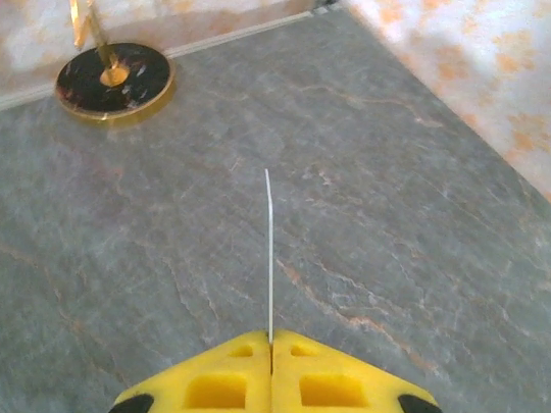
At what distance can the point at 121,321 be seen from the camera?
374mm

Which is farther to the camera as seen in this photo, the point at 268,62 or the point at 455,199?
the point at 268,62

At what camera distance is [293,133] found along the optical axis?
506 mm

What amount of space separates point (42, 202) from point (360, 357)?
37.4cm

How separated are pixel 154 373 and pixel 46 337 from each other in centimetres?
10.9

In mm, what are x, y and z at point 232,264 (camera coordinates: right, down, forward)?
(-44, 59, 408)

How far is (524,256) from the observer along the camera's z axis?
42.0cm

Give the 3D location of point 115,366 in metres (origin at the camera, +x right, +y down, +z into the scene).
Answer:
(-0.141, 0.142, 0.352)

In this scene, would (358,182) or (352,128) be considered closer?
(358,182)

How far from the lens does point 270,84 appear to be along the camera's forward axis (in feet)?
1.82

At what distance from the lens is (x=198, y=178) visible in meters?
0.46

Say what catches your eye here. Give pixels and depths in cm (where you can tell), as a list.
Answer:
- table (413, 265): 41.2 cm
- teal card (270, 265)

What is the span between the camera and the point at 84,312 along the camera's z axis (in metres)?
0.38

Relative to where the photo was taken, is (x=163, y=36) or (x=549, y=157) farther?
(x=163, y=36)

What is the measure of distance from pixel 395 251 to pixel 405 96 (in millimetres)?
243

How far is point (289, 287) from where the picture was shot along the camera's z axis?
0.40 m

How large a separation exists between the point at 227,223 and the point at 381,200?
176 millimetres

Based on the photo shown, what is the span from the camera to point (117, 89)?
514mm
